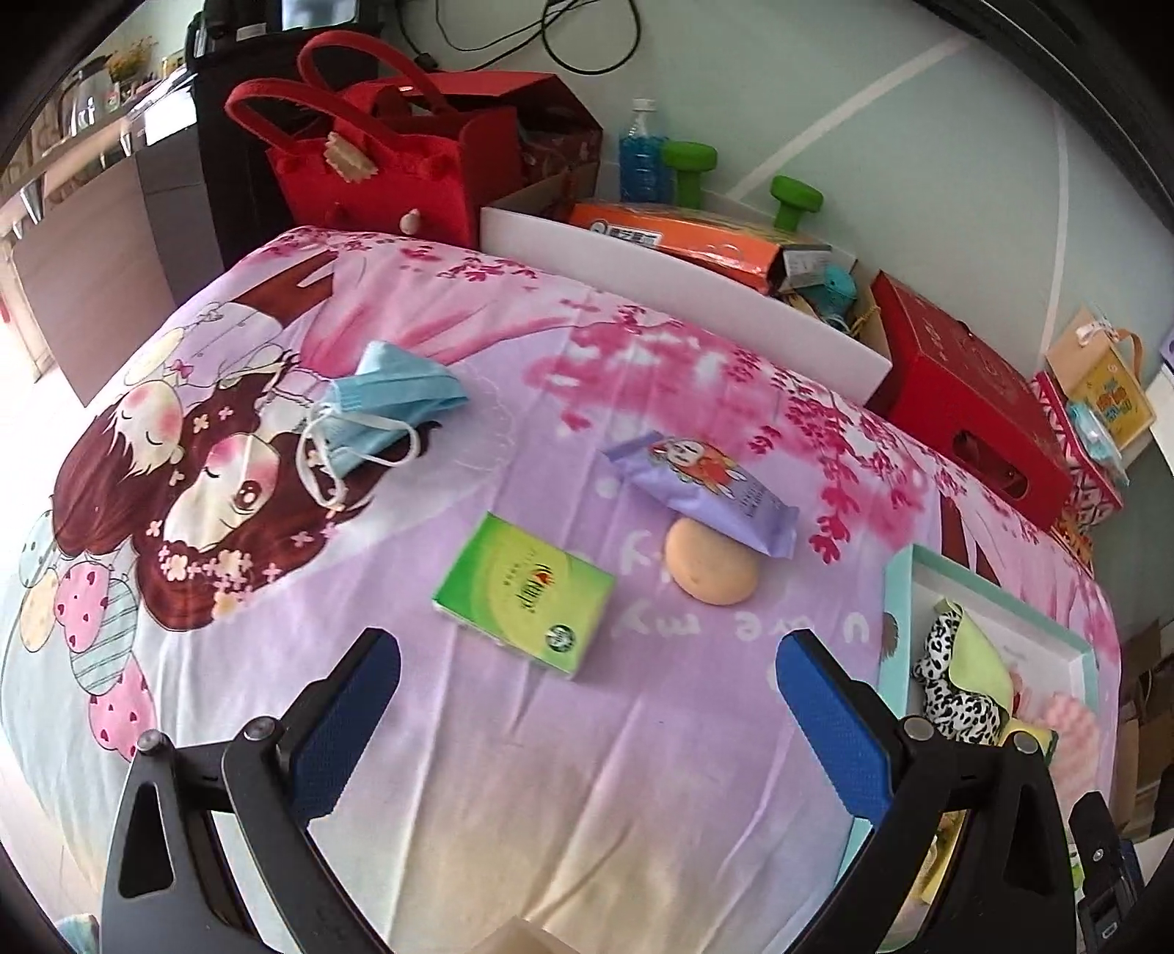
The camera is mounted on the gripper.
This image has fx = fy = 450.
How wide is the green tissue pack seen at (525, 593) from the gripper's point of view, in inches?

2.5

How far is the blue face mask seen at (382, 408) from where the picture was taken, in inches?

8.3

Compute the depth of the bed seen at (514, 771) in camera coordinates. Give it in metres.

0.158

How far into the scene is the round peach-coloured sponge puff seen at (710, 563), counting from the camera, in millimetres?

212

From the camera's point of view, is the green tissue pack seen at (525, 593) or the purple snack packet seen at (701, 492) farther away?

purple snack packet

